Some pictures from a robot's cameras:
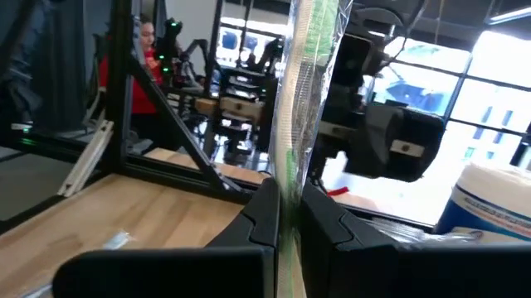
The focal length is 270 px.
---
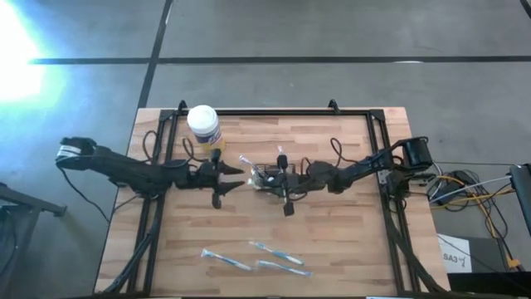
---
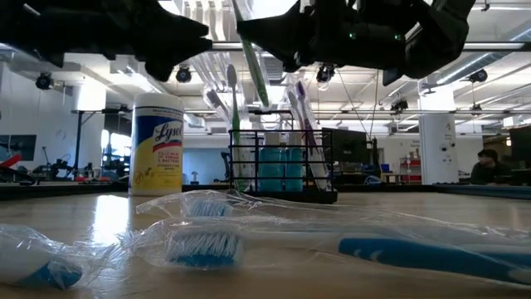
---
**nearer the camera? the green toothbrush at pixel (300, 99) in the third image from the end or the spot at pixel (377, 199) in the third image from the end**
The green toothbrush at pixel (300, 99) in the third image from the end.

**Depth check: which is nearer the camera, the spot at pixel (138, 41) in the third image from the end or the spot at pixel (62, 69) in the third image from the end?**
The spot at pixel (138, 41) in the third image from the end.

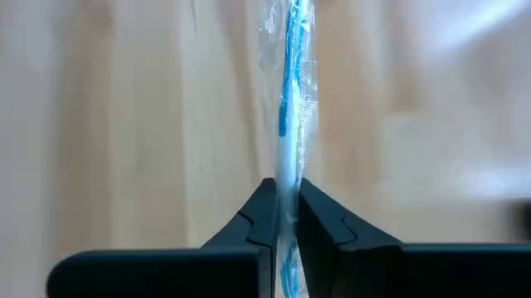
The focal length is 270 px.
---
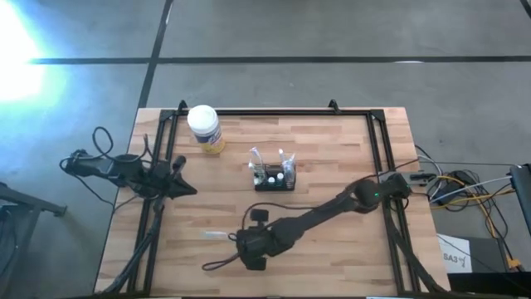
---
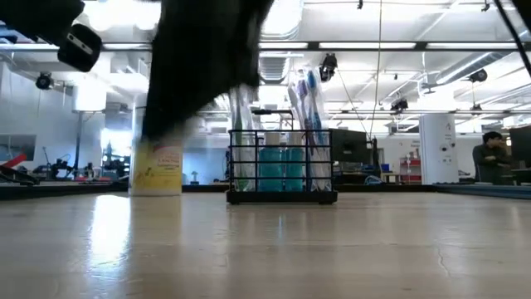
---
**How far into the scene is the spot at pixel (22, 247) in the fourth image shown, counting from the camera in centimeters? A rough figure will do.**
14cm.

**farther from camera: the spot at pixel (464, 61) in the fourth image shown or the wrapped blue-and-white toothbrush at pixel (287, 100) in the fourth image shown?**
The spot at pixel (464, 61) in the fourth image shown.

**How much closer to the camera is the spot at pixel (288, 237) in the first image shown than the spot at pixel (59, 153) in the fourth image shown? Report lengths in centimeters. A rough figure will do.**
6cm.

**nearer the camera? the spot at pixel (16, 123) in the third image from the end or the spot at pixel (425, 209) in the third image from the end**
The spot at pixel (16, 123) in the third image from the end.

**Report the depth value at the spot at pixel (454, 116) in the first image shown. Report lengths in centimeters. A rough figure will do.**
390cm.

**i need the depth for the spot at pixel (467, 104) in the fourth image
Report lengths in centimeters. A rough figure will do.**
20cm.

